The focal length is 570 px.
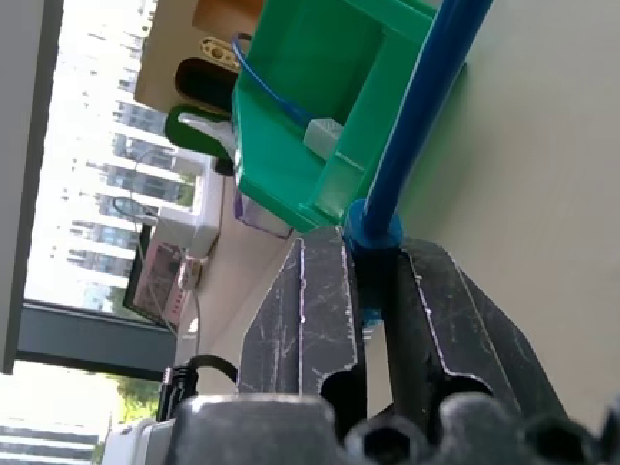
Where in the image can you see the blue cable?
[434,86]

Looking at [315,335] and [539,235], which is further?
[539,235]

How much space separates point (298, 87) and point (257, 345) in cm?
34.7

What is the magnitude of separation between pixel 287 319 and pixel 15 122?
3.519 ft

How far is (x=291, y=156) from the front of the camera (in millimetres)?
343

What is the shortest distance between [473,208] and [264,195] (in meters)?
0.118

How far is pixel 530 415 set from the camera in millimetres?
60

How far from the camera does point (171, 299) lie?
1.160 metres

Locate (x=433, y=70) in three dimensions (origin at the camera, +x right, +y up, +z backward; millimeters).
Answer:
(16, 21, -72)

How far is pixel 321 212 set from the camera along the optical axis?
0.962 ft

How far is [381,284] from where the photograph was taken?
91 mm

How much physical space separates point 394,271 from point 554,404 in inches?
1.26

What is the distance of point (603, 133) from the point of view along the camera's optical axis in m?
0.173

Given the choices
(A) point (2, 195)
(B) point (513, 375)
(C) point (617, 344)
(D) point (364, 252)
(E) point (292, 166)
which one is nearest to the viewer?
(B) point (513, 375)

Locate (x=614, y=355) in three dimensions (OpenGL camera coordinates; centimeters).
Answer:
(8.4, -3.4, -15.1)

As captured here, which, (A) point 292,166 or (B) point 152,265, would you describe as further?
(B) point 152,265

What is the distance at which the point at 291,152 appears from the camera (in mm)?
348

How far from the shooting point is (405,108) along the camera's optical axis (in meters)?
0.076
